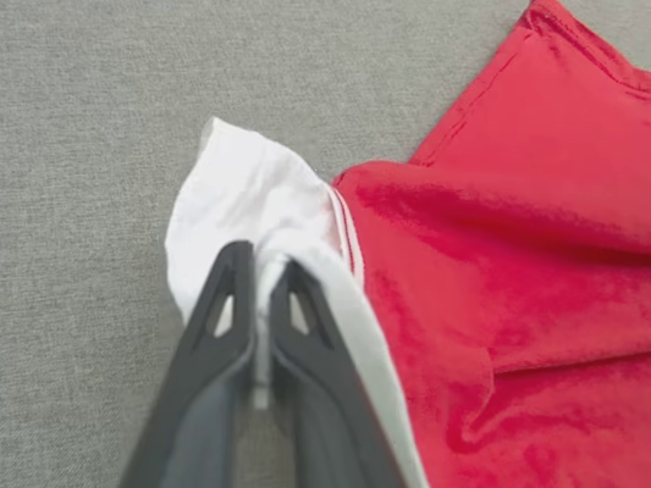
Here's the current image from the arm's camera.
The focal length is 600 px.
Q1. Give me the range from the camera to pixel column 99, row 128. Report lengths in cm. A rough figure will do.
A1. 24

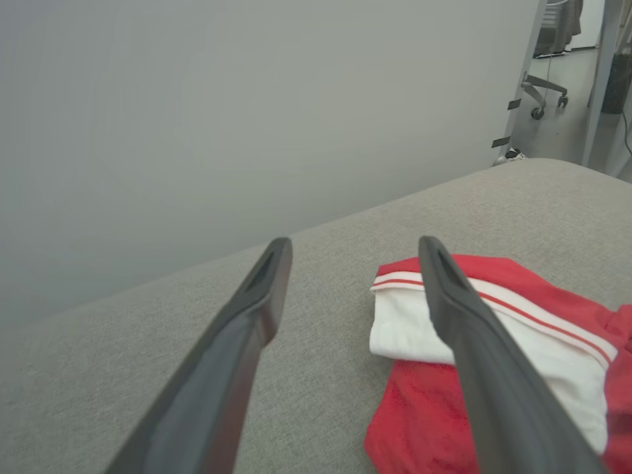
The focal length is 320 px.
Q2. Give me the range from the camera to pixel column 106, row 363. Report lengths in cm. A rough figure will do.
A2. 26

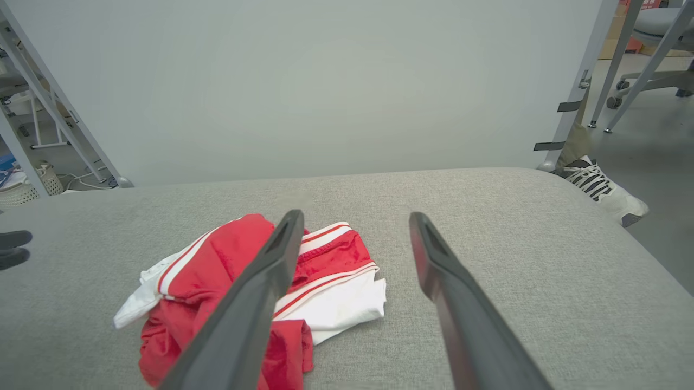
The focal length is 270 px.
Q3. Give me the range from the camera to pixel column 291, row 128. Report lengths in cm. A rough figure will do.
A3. 62

